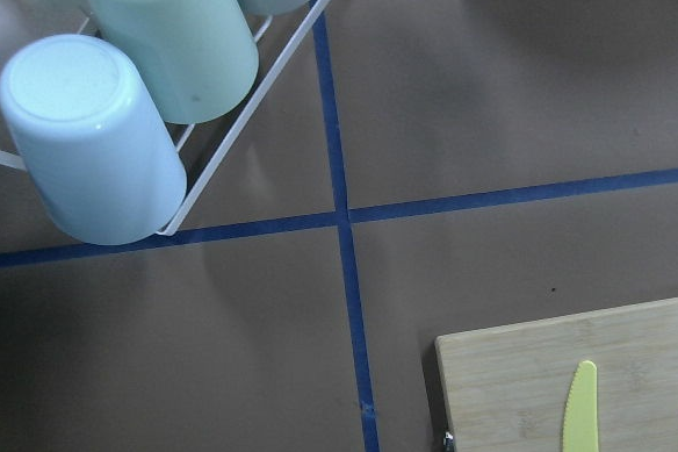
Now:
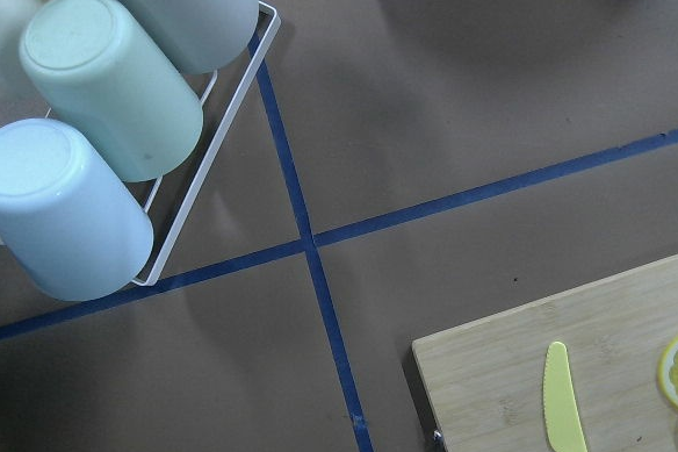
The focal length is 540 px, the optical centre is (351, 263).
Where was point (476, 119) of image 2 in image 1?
[541, 113]
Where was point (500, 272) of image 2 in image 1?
[540, 279]
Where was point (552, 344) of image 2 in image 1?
[582, 362]
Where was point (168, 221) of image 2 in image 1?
[196, 170]
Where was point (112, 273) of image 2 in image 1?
[136, 220]
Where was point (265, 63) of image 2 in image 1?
[324, 15]
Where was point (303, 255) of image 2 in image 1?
[335, 229]
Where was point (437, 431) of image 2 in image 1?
[448, 433]
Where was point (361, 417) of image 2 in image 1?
[371, 406]
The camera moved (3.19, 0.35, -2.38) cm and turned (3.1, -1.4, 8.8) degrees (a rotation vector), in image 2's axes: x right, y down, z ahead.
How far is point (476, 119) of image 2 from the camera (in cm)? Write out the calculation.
In image 1: (541, 113)
Lens distortion: small
Without the rotation = (541, 113) rotated by (-3.1, 1.4, -8.8) degrees = (530, 115)
Shift in x = 530 - 476 = 54 px
Pixels from centre = 530 - 351 = 179 px
Depth = (focal length * move right - pixels from centre * move ahead) / shift = (540 * 3.19 - 179 * (-2.38)) / 54 = (1722.6 - (-426.02)) / 54 = 2148.62 / 54 = 39.8 cm
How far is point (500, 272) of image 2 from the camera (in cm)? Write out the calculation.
In image 1: (540, 279)
Lens distortion: small
Without the rotation = (540, 279) rotated by (-3.1, 1.4, -8.8) degrees = (558, 278)
Shift in x = 558 - 500 = 58 px
Pixels from centre = 558 - 351 = 207 px
Depth = (focal length * move right - pixels from centre * move ahead) / shift = (540 * 3.19 - 207 * (-2.38)) / 58 = (1722.6 - (-492.66)) / 58 = 2215.26 / 58 = 38.2 cm
